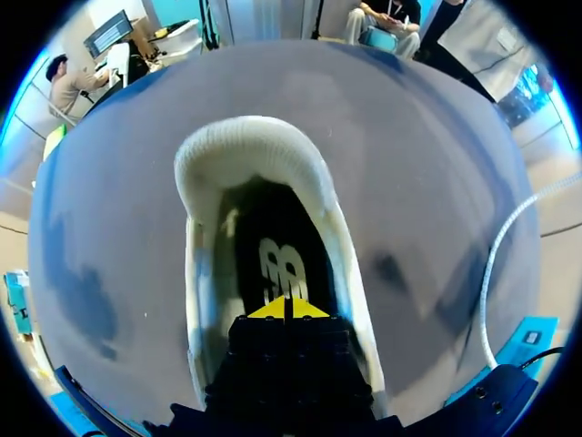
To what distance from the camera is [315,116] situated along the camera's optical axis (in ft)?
0.602

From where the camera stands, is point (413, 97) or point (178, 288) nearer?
point (178, 288)

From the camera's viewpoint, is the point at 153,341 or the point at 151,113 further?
the point at 151,113

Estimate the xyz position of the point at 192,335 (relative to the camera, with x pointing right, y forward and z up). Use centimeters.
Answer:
(-4.1, 6.3, -4.7)

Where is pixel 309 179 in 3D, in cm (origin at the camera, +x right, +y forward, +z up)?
(0.6, 5.4, 1.2)

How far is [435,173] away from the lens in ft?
0.579

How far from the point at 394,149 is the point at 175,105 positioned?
0.276m

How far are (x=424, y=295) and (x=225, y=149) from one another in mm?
208

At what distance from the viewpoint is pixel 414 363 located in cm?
13.6

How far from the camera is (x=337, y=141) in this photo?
0.583 ft

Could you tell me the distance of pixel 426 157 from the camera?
7.10 inches

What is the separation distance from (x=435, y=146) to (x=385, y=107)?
84mm

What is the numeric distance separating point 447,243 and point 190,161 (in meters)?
0.238

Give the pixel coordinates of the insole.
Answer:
(273, 264)

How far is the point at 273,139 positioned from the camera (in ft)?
0.148

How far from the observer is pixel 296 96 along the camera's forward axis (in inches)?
7.43

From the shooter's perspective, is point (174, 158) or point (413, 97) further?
point (413, 97)

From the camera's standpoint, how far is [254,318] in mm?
83
